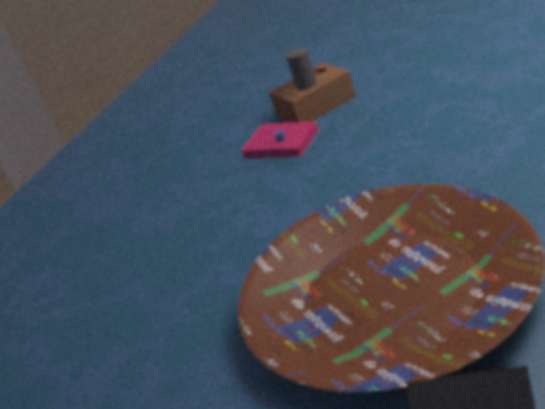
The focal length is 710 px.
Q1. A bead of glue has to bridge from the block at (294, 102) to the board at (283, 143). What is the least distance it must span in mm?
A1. 7

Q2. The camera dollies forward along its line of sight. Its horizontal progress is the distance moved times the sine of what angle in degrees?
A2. 59

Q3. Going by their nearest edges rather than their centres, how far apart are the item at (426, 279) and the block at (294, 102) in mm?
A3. 208

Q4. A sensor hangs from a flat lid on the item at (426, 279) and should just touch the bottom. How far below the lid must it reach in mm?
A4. 19

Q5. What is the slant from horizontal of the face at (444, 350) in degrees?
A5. 22

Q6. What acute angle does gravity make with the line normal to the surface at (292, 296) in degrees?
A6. 21

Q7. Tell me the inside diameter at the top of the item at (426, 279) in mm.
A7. 229

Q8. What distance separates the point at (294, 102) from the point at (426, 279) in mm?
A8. 333

